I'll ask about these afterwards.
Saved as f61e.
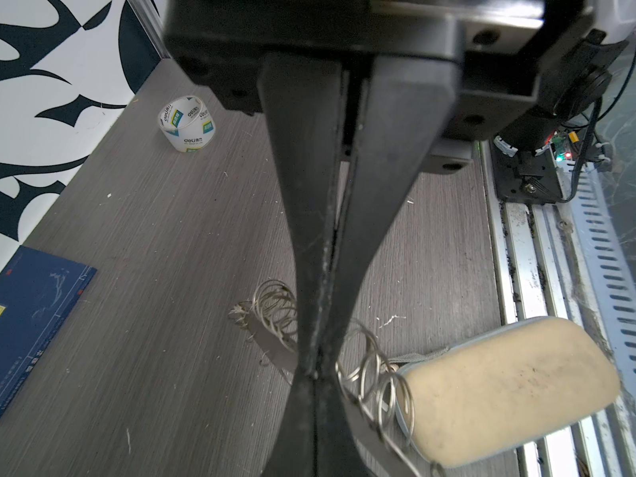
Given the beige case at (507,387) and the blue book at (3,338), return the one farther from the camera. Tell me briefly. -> The blue book is further away.
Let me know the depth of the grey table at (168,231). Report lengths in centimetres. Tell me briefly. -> Around 40.4 centimetres.
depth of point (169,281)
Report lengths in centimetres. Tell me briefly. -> That's 36.4 centimetres.
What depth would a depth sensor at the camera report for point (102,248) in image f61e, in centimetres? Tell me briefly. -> It's 40.6 centimetres away.
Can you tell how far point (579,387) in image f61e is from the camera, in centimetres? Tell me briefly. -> Approximately 22.2 centimetres.
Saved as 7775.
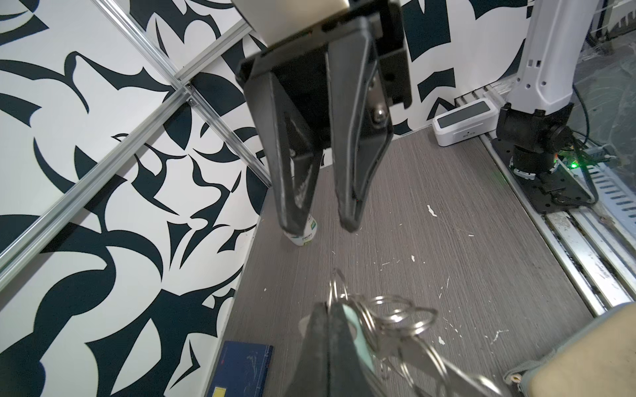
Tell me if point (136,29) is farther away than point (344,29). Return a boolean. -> True
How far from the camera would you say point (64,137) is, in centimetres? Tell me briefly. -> About 43.4 centimetres.
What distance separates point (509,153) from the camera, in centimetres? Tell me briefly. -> Its depth is about 47.7 centimetres.
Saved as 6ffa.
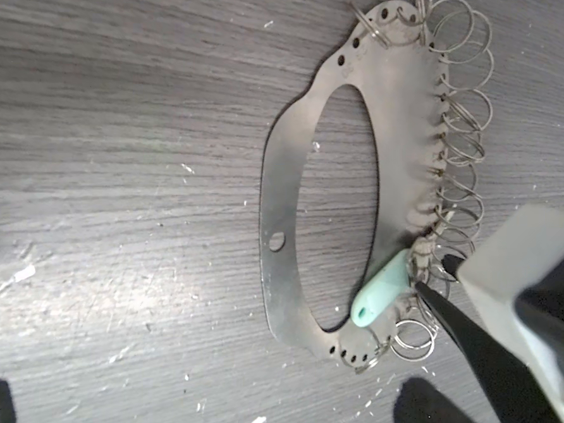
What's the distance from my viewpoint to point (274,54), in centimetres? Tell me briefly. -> I'd say 15.5 centimetres.
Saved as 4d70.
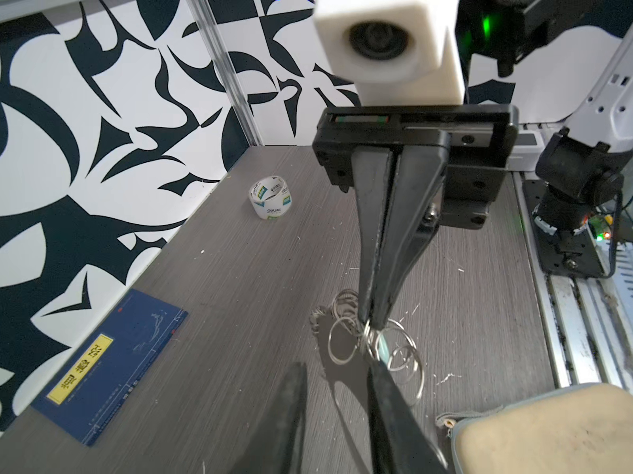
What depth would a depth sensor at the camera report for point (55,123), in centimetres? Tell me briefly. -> Close to 46.9 centimetres.
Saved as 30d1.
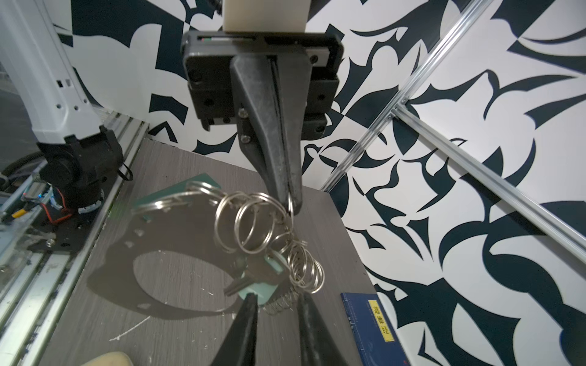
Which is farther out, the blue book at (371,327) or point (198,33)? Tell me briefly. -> The blue book at (371,327) sits farther back.
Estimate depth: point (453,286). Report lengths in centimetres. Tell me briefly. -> It's 51.2 centimetres away.
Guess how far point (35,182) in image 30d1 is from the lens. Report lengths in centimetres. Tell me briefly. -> It's about 33.7 centimetres away.
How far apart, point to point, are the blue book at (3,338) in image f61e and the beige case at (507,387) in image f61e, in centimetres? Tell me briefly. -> My estimate is 57.5 centimetres.
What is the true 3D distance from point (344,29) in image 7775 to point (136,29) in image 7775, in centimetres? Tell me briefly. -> Looks like 77.3 centimetres.
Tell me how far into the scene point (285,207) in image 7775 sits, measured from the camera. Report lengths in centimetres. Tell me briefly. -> Roughly 10.4 centimetres.
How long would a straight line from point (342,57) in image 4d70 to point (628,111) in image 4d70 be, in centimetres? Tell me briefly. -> It comes to 39.7 centimetres.
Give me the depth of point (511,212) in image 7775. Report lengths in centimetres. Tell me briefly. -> 41.6 centimetres, roughly.
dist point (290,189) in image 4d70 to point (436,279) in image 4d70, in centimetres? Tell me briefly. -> Estimated: 39.5 centimetres.
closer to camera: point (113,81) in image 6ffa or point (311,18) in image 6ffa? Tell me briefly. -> Point (113,81) in image 6ffa is the nearer one.
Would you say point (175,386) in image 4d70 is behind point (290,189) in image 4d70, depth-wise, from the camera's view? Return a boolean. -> False
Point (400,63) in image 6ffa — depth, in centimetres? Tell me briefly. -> Looks like 20.0 centimetres.
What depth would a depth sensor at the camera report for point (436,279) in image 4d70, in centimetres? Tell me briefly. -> It's roughly 40.5 centimetres from the lens.
